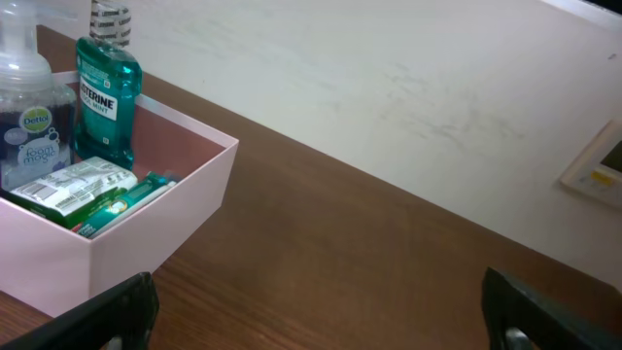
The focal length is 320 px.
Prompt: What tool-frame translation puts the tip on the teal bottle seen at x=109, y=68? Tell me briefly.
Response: Move the gripper 7.4 inches to the left, 1.6 inches up and 9.3 inches forward.

